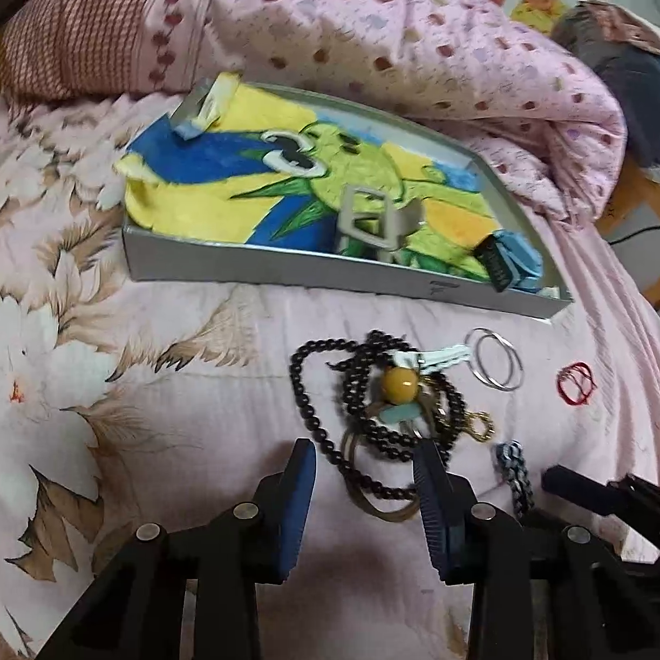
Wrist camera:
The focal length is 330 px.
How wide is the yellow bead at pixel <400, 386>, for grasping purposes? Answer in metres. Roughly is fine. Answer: About 0.02 metres, judging by the image.
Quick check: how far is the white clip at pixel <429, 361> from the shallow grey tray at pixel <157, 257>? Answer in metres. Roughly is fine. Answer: Just about 0.15 metres.
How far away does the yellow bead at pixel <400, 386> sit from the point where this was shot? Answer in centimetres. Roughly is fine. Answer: 16 centimetres or so.
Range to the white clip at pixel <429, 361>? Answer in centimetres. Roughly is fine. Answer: It's about 18 centimetres away.
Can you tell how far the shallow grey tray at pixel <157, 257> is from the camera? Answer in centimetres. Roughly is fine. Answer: It's roughly 13 centimetres from the lens.
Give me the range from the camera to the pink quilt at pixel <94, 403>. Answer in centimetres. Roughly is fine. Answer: About 10 centimetres.
